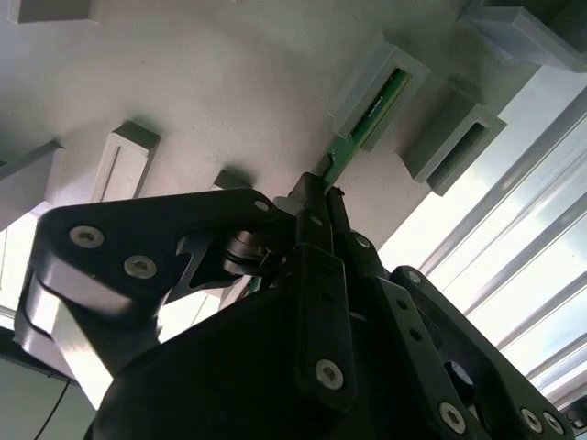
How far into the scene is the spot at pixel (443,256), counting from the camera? 19.8 centimetres.
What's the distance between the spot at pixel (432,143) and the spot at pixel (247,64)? Roughly 7.9 centimetres.
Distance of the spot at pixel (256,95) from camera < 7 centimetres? no
